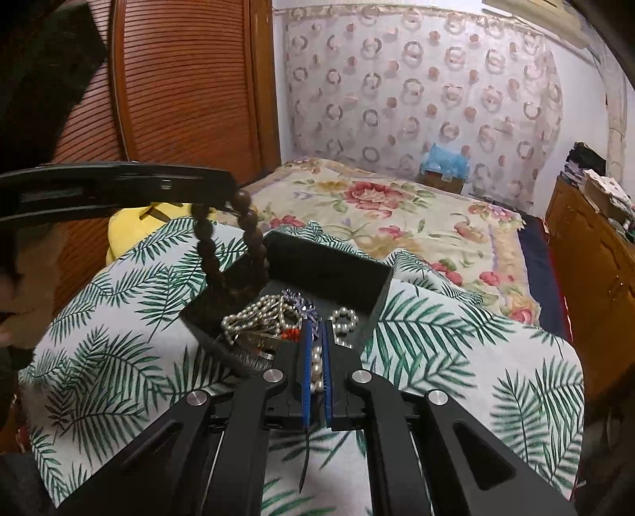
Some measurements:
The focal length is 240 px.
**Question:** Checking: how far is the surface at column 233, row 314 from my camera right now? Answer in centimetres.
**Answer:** Approx. 22.2 centimetres

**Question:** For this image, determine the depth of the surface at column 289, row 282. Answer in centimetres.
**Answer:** Approx. 26.3 centimetres

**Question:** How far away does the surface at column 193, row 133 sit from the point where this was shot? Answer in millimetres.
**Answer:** Approx. 825 millimetres

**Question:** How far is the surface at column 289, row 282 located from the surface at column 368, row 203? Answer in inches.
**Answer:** Approx. 33.2 inches

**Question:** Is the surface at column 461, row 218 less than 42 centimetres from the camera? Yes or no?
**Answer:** No

